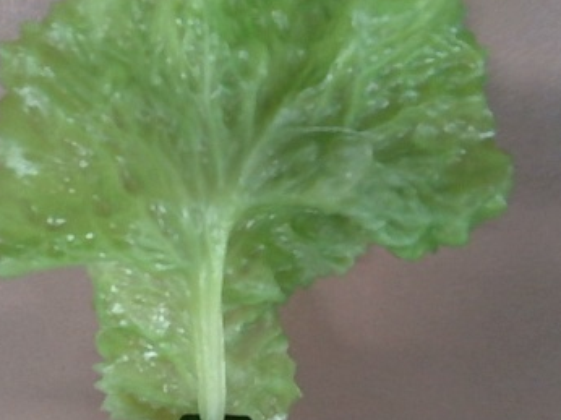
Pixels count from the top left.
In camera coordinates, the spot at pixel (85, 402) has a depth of 8.1 in.
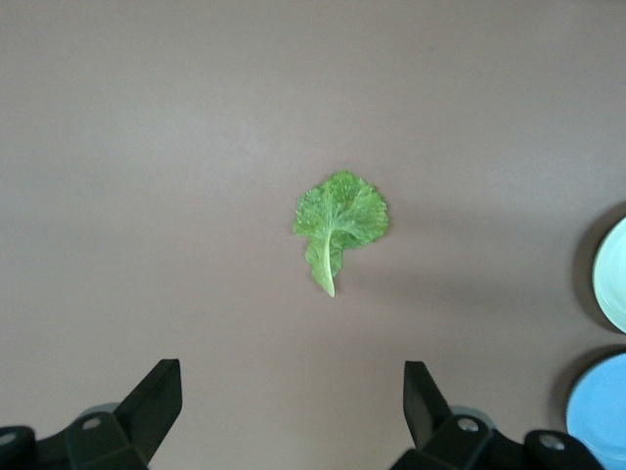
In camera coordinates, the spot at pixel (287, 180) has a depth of 21.5 in.
